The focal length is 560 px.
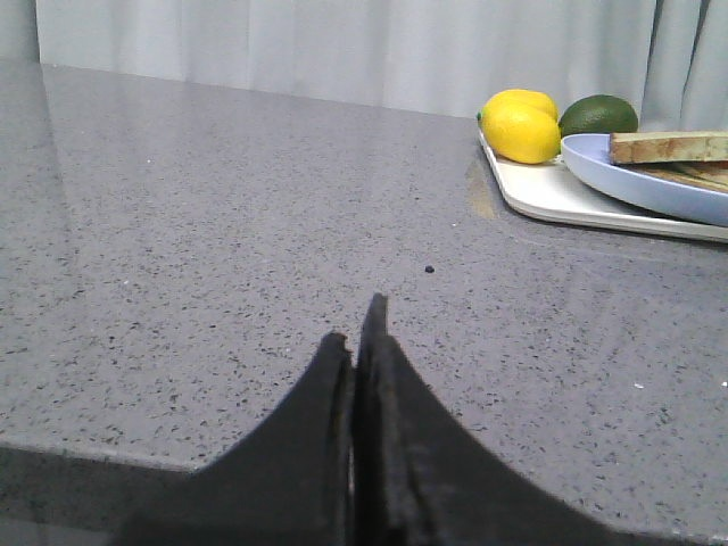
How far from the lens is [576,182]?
0.531 metres

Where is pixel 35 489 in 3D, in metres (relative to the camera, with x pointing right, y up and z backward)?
(-0.113, -0.083, -0.193)

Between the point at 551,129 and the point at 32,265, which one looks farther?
the point at 551,129

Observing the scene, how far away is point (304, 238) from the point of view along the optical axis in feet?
1.176

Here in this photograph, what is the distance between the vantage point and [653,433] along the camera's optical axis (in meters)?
0.226

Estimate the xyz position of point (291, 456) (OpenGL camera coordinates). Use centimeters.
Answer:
(-0.9, -2.6, -7.1)

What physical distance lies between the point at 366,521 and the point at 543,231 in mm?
350

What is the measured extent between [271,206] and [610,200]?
294mm

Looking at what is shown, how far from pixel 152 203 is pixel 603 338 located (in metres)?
0.294

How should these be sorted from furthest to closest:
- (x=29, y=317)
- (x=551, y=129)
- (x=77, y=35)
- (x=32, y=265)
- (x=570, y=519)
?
1. (x=77, y=35)
2. (x=551, y=129)
3. (x=32, y=265)
4. (x=29, y=317)
5. (x=570, y=519)

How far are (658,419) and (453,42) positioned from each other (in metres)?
0.596

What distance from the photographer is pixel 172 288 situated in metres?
0.288

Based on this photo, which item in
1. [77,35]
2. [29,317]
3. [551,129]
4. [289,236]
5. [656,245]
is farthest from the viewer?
[77,35]

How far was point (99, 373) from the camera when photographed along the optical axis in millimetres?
225

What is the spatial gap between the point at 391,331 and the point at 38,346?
15.5 centimetres

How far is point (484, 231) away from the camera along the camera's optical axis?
1.302 feet

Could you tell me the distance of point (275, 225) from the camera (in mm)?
372

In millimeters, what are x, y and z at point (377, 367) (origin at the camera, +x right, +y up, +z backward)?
(2, -22, -103)

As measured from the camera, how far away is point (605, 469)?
0.674 ft

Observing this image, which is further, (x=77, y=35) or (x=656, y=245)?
(x=77, y=35)

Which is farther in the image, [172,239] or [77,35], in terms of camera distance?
[77,35]

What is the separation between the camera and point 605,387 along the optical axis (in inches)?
9.84

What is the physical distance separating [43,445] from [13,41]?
765 millimetres
